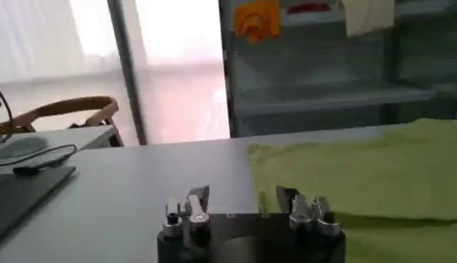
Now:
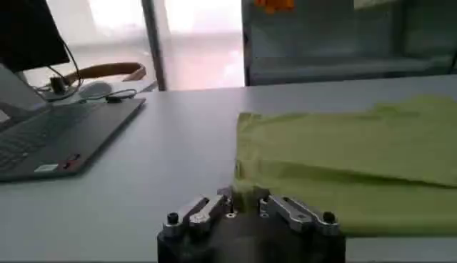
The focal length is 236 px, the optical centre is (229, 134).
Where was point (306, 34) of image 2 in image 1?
[294, 63]
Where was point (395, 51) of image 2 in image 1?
[390, 79]
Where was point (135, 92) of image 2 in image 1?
[74, 150]
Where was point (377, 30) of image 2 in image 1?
[368, 57]
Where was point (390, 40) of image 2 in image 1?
[383, 68]
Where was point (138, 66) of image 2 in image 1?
[110, 101]
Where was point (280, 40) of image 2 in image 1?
[266, 70]
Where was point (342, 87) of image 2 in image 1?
[350, 140]
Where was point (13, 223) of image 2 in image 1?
out of view
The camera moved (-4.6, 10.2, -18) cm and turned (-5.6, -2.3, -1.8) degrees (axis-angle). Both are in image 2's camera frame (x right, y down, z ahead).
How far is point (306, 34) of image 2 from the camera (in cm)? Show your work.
Same point in image 1: (294, 63)
Lens distortion: small
Corrected for the turn = (294, 63) rotated by (5.6, 2.3, 1.8) degrees = (309, 38)
Shift in y = 38 - 34 = 4 px, too small to triangulate
Depth by eye ≈ 148.7 cm
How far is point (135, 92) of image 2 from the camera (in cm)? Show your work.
Same point in image 1: (74, 150)
Lens distortion: small
Corrected for the turn = (74, 150) rotated by (5.6, 2.3, 1.8) degrees = (87, 122)
Shift in x = 87 - 135 = -48 px
Pixels from centre = 87 - 229 = -142 px
Depth = (focal length · move right - pixels from centre · move ahead) / shift = (236 · (-4.6) - (-142) · (-18)) / (-48) = (-1085.6 - 2556) / (-48) = -3641.6 / (-48) = 75.9 cm
